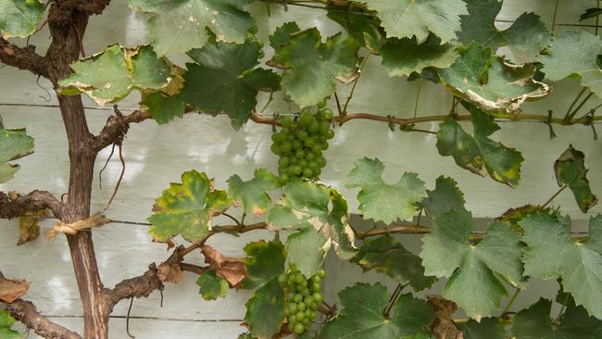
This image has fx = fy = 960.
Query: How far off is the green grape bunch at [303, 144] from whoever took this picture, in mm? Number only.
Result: 1335
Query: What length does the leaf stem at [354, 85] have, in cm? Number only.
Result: 9
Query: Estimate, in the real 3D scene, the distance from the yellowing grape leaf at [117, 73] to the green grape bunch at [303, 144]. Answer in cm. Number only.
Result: 27
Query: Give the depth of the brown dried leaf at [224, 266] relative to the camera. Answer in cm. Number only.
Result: 136
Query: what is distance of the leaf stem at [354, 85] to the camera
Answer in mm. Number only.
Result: 1378
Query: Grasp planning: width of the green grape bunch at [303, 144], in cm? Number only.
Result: 8
